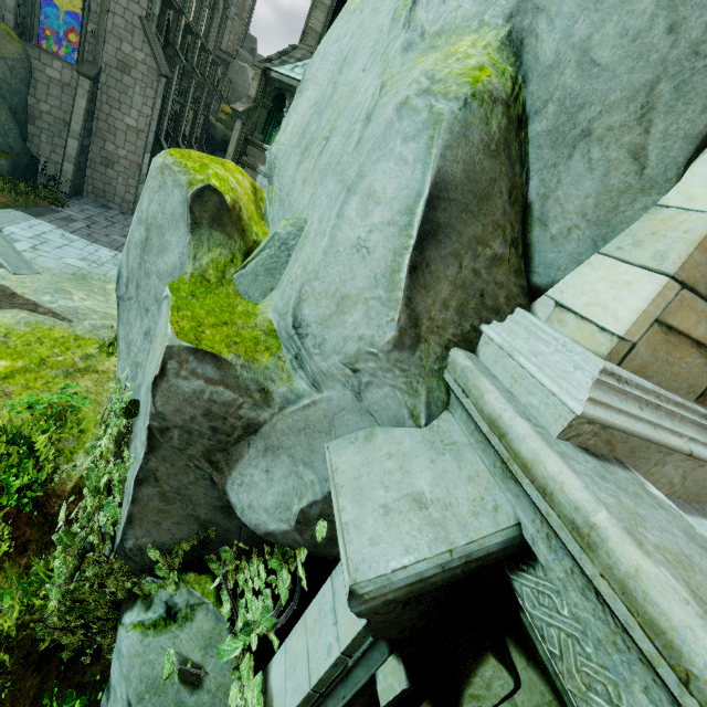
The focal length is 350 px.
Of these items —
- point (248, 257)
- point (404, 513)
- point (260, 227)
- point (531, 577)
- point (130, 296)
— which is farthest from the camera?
point (130, 296)

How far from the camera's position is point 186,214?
307 cm

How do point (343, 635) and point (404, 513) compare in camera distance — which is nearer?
point (404, 513)

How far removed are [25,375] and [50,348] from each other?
1.24 m

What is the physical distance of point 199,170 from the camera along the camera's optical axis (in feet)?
10.2

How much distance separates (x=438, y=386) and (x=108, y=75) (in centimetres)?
2456

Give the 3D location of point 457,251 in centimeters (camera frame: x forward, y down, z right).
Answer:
(209, -60, 62)

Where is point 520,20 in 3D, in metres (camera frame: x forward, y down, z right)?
(2.11, -1.98, 1.00)

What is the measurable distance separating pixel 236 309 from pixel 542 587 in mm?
2625

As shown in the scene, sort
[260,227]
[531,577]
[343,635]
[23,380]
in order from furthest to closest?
[23,380]
[260,227]
[343,635]
[531,577]

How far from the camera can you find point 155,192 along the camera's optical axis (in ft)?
10.9

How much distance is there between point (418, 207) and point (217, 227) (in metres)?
1.98

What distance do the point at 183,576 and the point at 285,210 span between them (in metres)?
3.78

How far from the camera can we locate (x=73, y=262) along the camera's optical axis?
13.5 meters

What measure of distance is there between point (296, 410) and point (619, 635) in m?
1.87

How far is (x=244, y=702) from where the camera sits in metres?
2.87

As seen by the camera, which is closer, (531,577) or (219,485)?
(531,577)

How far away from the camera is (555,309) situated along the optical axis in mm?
2197

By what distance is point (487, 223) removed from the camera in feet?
6.91

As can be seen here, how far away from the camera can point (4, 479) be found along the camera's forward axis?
4684 mm

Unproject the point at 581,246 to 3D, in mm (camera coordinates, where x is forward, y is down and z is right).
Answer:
(2137, -644, 1379)

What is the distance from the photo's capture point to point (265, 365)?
250 cm
